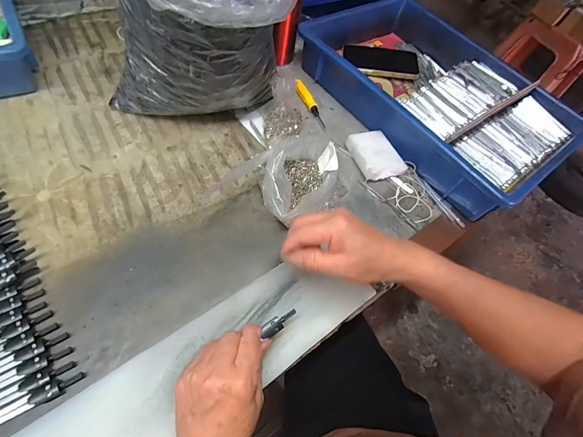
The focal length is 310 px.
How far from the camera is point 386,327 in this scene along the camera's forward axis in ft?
3.258

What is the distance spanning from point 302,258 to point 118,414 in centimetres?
20.7

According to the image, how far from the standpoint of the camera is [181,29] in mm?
318

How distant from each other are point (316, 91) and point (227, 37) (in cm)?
24.8

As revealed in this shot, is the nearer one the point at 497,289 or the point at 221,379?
the point at 221,379

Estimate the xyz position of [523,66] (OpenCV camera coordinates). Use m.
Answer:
(1.015, -0.667, 1.372)

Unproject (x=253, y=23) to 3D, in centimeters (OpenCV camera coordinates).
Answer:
(-3.9, -19.8, 31.8)

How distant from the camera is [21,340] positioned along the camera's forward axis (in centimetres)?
28.9

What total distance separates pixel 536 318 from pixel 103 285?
0.417m

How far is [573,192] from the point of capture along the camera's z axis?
4.510 ft

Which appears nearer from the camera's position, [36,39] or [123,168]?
[123,168]

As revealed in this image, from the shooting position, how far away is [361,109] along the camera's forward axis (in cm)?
51.5

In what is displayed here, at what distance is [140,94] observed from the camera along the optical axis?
41.5 centimetres

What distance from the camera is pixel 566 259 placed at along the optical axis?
1.205m

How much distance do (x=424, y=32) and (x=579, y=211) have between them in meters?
1.265

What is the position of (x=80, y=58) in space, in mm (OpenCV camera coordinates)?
(-327, -249, 485)

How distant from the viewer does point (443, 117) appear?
49.4cm

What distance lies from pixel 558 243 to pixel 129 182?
152.4 cm

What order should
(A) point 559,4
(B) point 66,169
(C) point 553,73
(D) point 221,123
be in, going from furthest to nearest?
(C) point 553,73
(A) point 559,4
(D) point 221,123
(B) point 66,169

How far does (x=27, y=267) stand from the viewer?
31.6cm

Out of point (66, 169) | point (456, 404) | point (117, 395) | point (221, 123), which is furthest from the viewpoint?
point (456, 404)

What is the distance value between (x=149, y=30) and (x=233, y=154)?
0.570 feet
